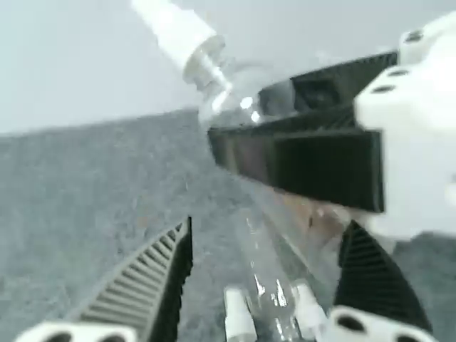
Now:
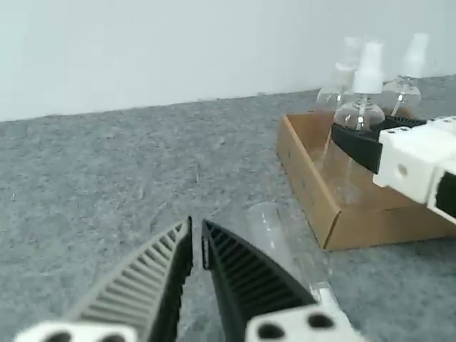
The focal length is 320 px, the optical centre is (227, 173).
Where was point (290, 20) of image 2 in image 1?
[270, 29]
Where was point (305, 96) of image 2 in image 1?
hidden
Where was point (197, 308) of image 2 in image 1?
[189, 307]
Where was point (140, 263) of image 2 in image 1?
on the gripper
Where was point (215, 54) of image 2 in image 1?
hidden
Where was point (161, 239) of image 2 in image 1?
on the gripper
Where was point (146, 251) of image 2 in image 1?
on the gripper
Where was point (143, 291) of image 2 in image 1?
on the gripper
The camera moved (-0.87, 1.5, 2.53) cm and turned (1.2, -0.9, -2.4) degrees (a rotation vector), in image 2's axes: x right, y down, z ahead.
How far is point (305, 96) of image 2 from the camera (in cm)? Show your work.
In image 1: hidden, so can't triangulate
Depth ≈ 48.7 cm
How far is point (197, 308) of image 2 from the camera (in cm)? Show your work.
In image 1: (189, 307)
Lens distortion: small
Without the rotation = (189, 307) rotated by (-1.2, 0.9, 2.4) degrees = (188, 313)
Shift in x = 188 − 197 = -9 px, too small to triangulate
Depth ≈ 22.9 cm
